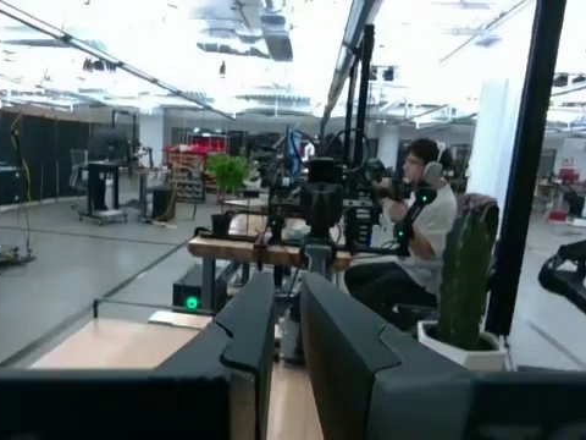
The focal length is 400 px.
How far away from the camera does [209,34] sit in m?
5.20

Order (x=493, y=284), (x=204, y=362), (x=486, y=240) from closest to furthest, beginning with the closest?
(x=204, y=362), (x=486, y=240), (x=493, y=284)

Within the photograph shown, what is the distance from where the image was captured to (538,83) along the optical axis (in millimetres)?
738

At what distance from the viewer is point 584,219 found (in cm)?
568.7

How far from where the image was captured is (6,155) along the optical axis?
14.040 ft

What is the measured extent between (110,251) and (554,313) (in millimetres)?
4745

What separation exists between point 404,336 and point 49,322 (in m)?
3.31

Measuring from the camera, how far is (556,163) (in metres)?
5.68

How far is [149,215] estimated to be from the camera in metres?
6.30

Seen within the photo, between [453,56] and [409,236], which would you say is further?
[453,56]

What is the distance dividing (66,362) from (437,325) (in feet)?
2.02

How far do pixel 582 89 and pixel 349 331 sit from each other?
6695mm

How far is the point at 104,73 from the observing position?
18.578 feet

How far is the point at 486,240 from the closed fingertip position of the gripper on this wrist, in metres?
0.64

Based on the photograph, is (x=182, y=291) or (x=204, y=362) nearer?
(x=204, y=362)

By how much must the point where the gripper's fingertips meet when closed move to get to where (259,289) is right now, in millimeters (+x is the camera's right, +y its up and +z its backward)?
(-8, 4, 17)

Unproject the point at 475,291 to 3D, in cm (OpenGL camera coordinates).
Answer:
(30.2, -11.9, -68.4)

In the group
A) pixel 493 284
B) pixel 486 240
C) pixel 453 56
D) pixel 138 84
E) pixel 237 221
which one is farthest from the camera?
pixel 138 84

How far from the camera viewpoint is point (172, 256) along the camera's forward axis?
4.67m

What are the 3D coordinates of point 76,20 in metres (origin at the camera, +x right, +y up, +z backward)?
(-2.626, 2.424, -4.562)

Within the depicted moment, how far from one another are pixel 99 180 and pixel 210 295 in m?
4.70

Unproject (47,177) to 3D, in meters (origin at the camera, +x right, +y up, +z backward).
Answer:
(-3.646, 0.626, -5.540)

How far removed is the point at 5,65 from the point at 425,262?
5.92 m

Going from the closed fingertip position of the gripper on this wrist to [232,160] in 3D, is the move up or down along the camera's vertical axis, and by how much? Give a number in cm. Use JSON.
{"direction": "up", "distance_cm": 33.9}

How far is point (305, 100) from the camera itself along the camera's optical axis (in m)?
5.63

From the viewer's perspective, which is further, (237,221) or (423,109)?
(423,109)

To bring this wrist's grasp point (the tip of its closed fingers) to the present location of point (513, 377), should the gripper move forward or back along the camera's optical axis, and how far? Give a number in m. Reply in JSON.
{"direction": "back", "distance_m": 0.072}
